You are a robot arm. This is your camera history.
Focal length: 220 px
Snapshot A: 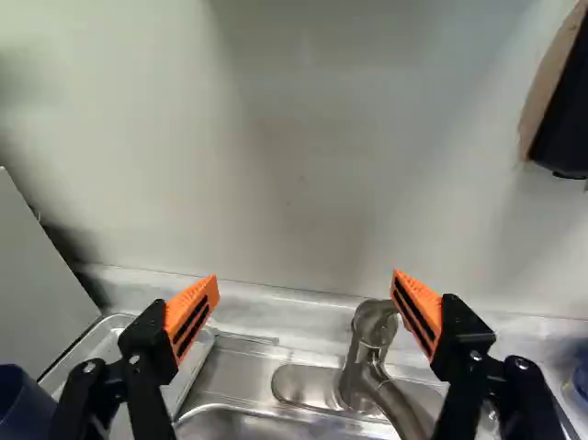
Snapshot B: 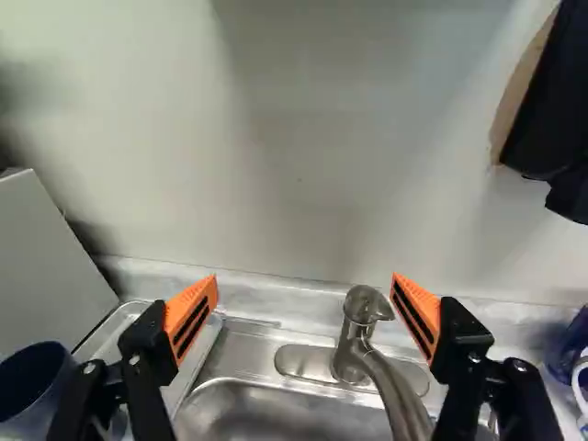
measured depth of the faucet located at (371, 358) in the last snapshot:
9.6 inches
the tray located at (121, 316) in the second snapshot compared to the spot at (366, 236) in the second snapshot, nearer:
the spot at (366, 236) in the second snapshot
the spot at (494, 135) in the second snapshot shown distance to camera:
10.0 inches
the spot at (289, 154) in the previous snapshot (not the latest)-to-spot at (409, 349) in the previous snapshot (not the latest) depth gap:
4.4 inches
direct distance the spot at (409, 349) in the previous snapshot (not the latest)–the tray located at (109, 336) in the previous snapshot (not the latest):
22.3 inches
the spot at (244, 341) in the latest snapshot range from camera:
16.8 inches
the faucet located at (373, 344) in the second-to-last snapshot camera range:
9.5 inches
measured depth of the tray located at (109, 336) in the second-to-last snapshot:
16.5 inches
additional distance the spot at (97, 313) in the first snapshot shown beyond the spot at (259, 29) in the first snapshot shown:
7.5 inches
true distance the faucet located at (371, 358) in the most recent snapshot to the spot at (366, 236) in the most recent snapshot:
7.0 inches
